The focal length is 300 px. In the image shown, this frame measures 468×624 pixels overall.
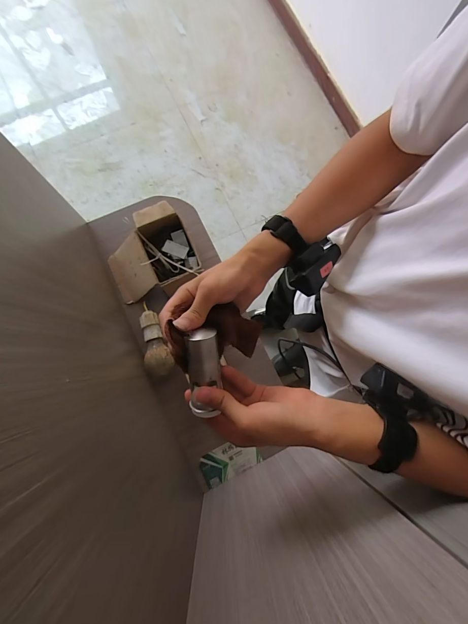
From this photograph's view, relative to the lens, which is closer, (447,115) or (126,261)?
(447,115)

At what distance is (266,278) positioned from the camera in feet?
1.220

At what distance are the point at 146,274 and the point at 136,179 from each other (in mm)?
1264

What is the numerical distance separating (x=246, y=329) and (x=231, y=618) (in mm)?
276

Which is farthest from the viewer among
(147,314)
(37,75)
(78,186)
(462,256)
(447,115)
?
(37,75)

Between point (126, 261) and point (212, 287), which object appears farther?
point (126, 261)

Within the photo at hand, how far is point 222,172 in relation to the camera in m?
1.674

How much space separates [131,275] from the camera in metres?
0.648

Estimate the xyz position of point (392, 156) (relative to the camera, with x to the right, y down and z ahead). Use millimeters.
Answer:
(185, -182, 351)

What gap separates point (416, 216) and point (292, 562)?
1.190 feet

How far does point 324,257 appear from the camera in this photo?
35.8cm

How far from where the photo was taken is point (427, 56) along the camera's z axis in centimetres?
29.0

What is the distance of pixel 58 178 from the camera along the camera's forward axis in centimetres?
171.2

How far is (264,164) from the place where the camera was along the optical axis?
1.698 metres

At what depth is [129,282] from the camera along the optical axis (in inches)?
25.77

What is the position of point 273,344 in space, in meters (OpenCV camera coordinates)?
(0.192, 0.160, 1.462)

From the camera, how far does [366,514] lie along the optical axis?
0.322 metres

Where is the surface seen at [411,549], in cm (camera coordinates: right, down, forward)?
(15.2, 20.4, 25.7)

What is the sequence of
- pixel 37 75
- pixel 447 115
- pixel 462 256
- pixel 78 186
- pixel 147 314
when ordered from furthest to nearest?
pixel 37 75, pixel 78 186, pixel 147 314, pixel 447 115, pixel 462 256

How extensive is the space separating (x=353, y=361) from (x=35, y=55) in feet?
9.131

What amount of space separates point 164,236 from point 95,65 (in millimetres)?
1987

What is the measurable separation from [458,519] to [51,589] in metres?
0.327

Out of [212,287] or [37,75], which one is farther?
[37,75]
